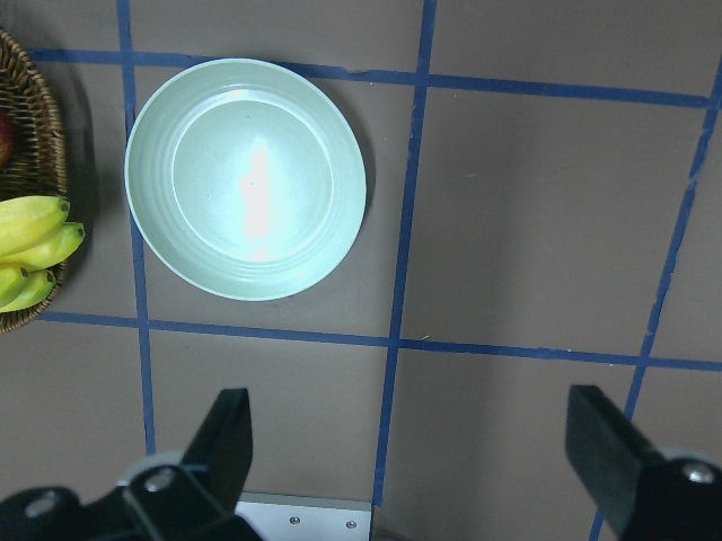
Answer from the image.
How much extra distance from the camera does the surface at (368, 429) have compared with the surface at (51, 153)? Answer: 111mm.
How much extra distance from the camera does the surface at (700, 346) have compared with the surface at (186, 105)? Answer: 80mm.
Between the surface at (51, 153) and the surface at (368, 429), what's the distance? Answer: 374mm.
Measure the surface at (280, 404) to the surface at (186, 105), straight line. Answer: 289mm.
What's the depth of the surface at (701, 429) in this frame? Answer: 526mm.
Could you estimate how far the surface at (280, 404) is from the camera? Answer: 521mm.
